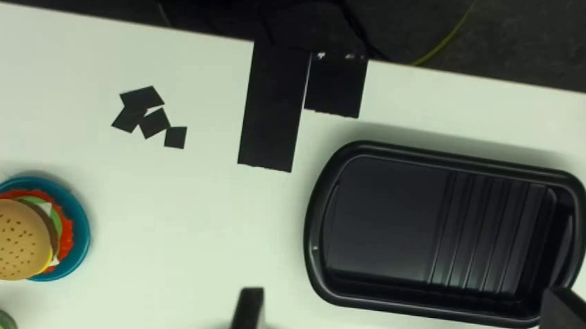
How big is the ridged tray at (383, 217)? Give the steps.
Actual size ~ 25.5 cm
Edges: (306, 216), (583, 258)
Size in the image = sqrt((583 - 306)**2 + (258 - 216)**2) = 280 px
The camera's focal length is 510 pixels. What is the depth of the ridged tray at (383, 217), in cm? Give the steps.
Distance from the camera = focal length * actual size / size in the image = 510 * 25.5 / 280 = 46.4 cm
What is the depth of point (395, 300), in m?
0.477
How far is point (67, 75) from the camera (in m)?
0.440
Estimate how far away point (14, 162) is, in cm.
45.8
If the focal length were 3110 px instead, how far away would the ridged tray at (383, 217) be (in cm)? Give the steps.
Distance from the camera = focal length * actual size / size in the image = 3110 * 25.5 / 280 = 283.2 cm
